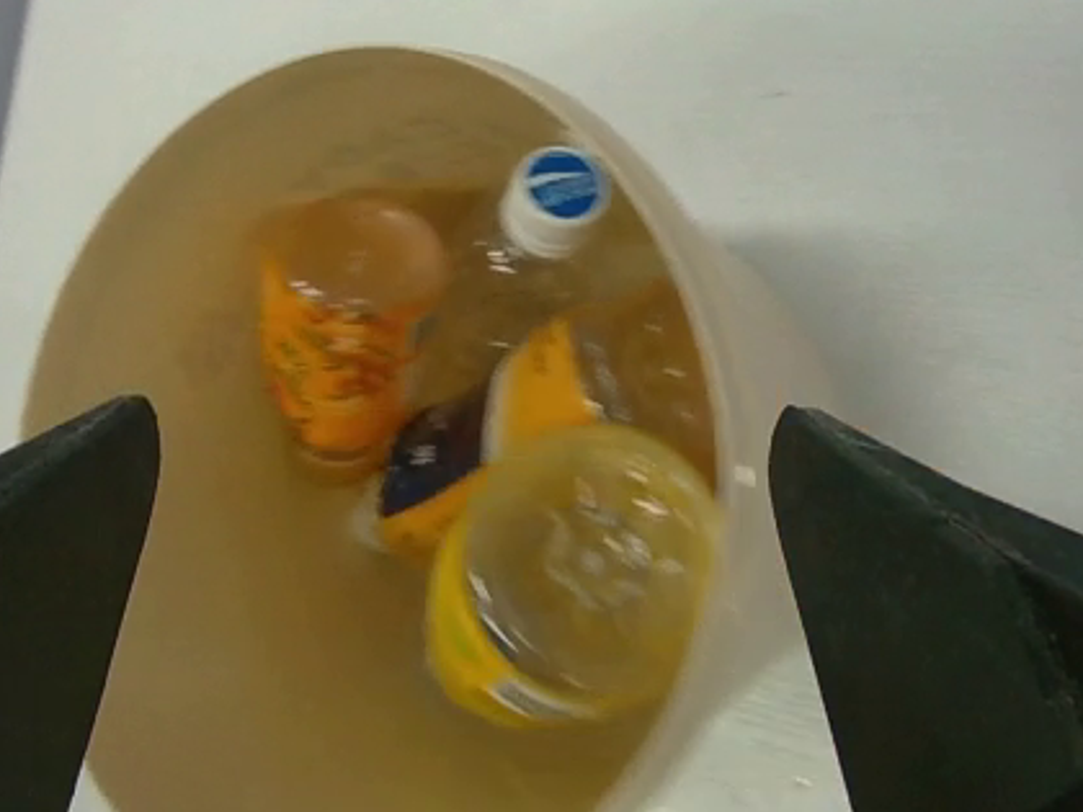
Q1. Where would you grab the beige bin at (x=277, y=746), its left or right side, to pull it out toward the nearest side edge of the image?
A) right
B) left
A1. B

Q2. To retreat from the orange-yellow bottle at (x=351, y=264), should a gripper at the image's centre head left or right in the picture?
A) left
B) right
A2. B

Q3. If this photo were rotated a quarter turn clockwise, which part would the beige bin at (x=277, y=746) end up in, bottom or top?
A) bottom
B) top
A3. B

